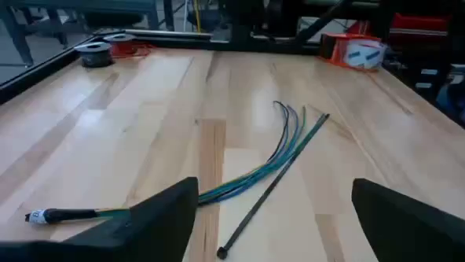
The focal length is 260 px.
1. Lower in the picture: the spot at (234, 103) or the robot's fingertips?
The robot's fingertips
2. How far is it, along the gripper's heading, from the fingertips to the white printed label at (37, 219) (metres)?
About 0.090 meters
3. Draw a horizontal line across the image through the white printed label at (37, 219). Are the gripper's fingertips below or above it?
Above
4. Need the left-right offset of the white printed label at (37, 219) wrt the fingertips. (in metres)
0.203 meters to the left
